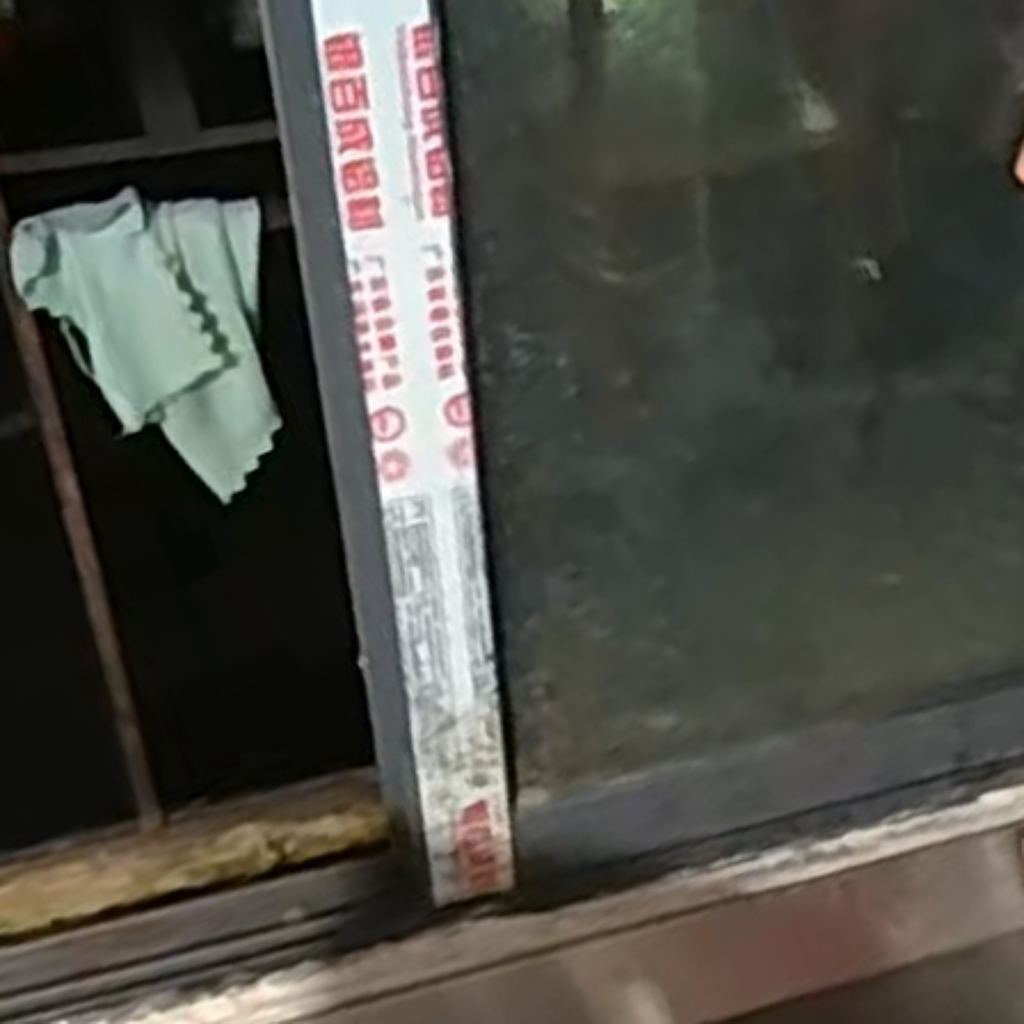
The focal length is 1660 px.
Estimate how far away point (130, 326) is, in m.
0.71
